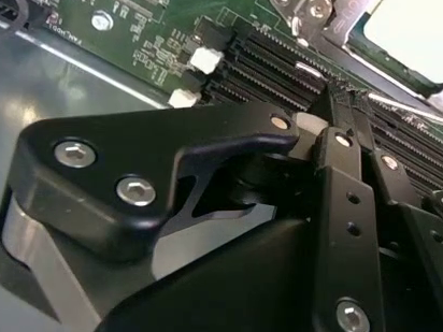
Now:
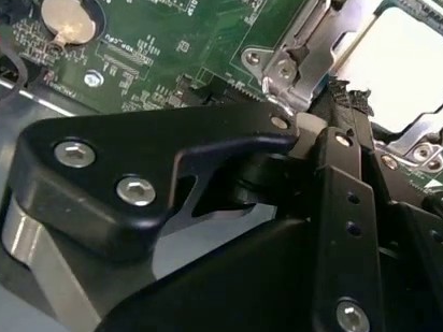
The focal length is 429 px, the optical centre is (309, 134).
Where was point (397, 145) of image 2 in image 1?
[438, 99]
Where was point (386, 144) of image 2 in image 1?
[426, 98]
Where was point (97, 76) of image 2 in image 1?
[106, 18]
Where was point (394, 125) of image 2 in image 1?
[436, 74]
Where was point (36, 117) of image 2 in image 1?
[37, 62]
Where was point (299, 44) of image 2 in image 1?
out of view
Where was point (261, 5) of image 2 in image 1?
out of view
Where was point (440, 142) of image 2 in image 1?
out of view
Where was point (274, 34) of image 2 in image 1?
out of view
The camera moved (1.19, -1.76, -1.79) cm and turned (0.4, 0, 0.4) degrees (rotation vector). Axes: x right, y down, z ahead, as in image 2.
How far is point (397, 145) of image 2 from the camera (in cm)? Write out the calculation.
In image 1: (438, 99)
Lens distortion: small
Without the rotation = (438, 99) rotated by (-0.4, 0, -0.4) degrees = (438, 101)
Shift in y = 101 - 145 = -44 px
Pixels from centre = 101 - 134 = -33 px
Depth = (focal length × move down - pixels from centre × move ahead) / shift = (429 × (-1.76) - (-33) × (-1.79)) / (-44) = (-755.04 - 59.07) / (-44) = -814.11 / (-44) = 18.5 cm
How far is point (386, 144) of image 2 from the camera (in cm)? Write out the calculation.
In image 1: (426, 98)
Lens distortion: small
Without the rotation = (426, 98) rotated by (-0.4, 0, -0.4) degrees = (426, 100)
Shift in y = 100 - 144 = -44 px
Pixels from centre = 100 - 134 = -34 px
Depth = (focal length × move down - pixels from centre × move ahead) / shift = (429 × (-1.76) - (-34) × (-1.79)) / (-44) = (-755.04 - 60.86) / (-44) = -815.9 / (-44) = 18.5 cm
